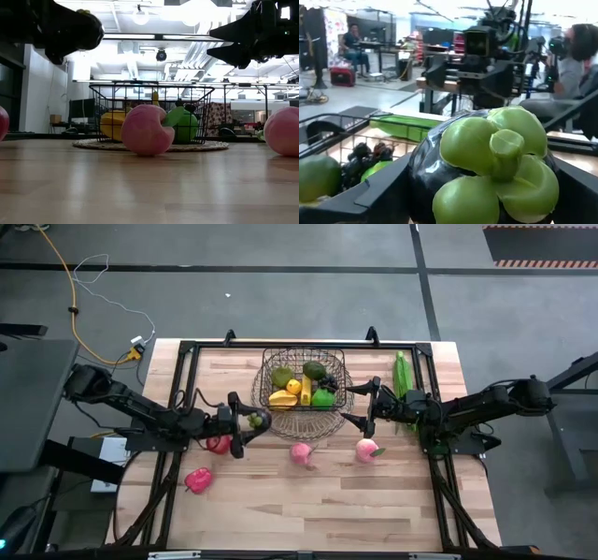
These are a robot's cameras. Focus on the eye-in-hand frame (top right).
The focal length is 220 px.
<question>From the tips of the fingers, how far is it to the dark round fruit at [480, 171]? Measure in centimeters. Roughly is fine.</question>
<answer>About 3 centimeters.</answer>
